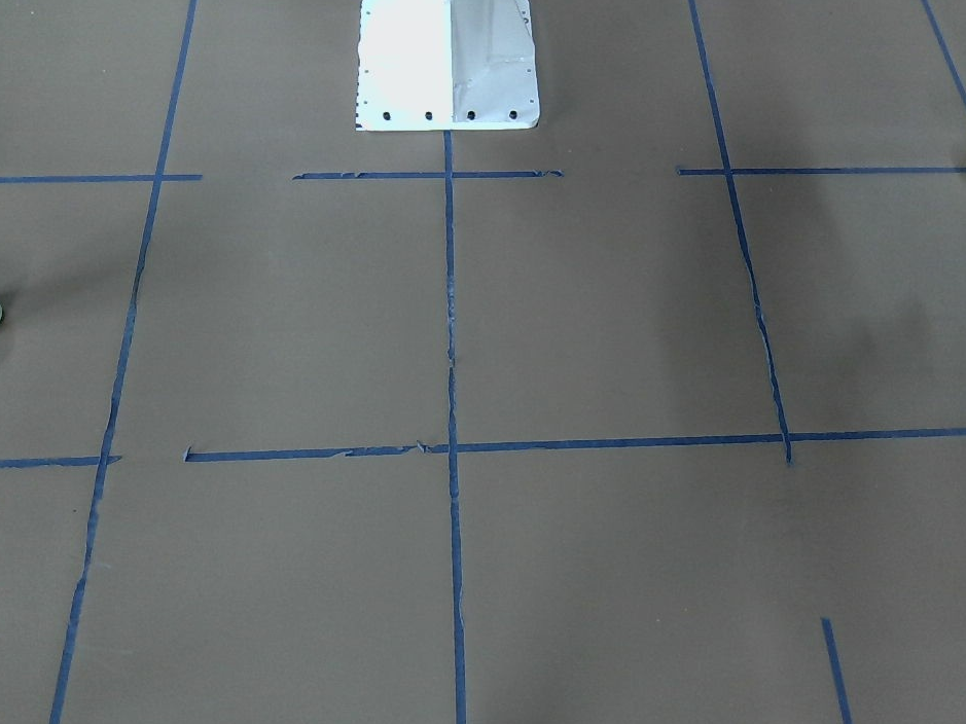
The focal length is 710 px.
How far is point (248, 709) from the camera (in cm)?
71.6
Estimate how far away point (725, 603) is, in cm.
77.5
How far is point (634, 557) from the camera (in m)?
0.789
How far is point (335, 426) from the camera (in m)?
0.841
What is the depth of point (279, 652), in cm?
73.6
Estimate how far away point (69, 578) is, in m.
0.756
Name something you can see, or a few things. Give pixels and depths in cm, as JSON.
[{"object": "white mounting column", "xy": [430, 59], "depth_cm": 100.4}]
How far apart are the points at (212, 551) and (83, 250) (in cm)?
44.3
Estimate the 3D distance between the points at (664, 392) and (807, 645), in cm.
31.7
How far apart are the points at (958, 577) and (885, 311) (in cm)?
33.9
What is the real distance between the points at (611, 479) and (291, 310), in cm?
44.8
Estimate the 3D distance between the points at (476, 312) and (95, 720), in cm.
59.8
